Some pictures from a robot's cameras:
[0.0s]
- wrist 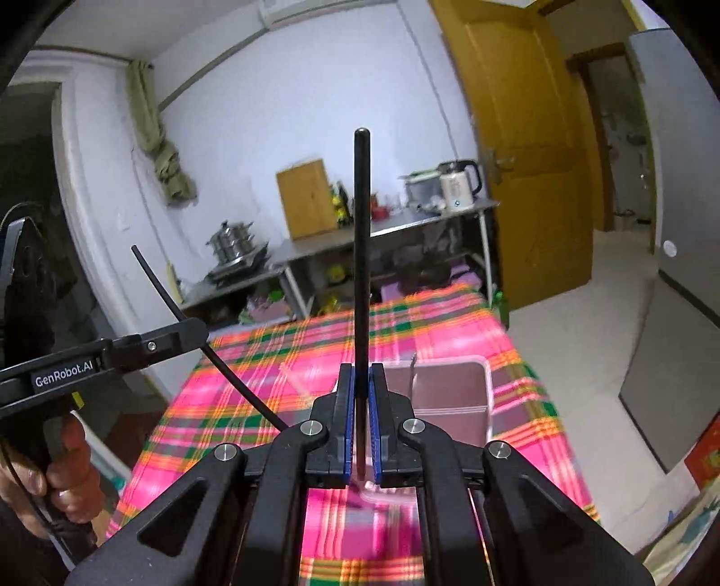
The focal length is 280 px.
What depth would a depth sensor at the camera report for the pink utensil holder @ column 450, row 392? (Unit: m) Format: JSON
{"value_m": 0.26}
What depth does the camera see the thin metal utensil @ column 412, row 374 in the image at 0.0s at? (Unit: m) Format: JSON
{"value_m": 0.27}
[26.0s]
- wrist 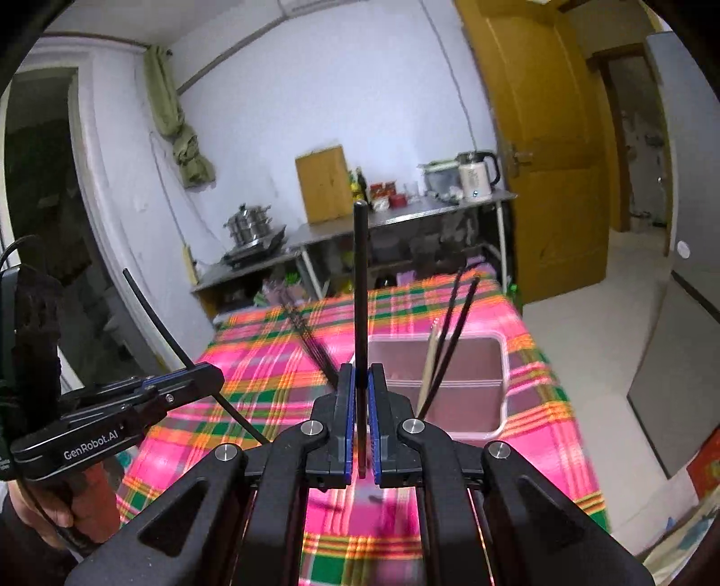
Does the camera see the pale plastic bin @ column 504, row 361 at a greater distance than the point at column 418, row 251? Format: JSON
{"value": false}
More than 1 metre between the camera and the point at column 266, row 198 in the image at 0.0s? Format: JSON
{"value": true}
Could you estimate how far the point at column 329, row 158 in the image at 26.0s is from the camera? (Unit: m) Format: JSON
{"value_m": 1.48}
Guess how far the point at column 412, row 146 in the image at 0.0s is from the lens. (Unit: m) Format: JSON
{"value_m": 1.46}
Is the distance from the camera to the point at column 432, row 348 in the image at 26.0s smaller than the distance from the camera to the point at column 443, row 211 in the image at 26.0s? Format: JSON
{"value": true}
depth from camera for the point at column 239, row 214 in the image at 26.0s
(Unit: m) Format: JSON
{"value_m": 1.38}
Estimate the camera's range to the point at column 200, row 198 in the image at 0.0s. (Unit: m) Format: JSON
{"value_m": 1.55}
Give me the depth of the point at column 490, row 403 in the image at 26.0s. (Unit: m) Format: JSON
{"value_m": 0.22}
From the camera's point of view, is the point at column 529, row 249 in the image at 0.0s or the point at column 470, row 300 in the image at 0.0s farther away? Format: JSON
{"value": "point at column 529, row 249 in the image at 0.0s"}
